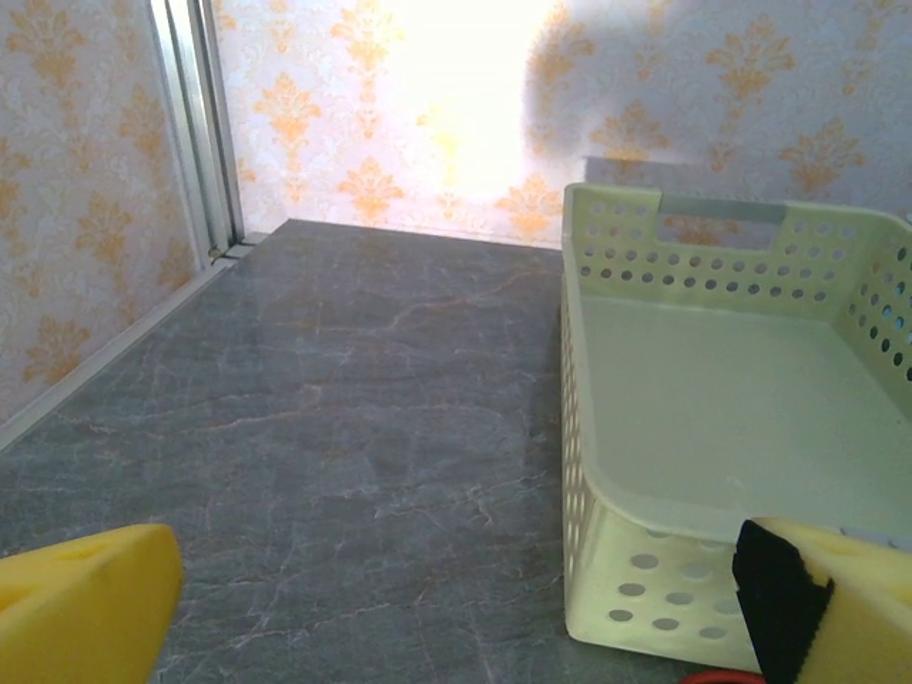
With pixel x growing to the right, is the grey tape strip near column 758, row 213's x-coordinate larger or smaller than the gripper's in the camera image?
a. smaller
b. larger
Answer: b. larger
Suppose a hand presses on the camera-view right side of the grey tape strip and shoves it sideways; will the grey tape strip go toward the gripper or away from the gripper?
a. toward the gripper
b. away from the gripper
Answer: a. toward the gripper
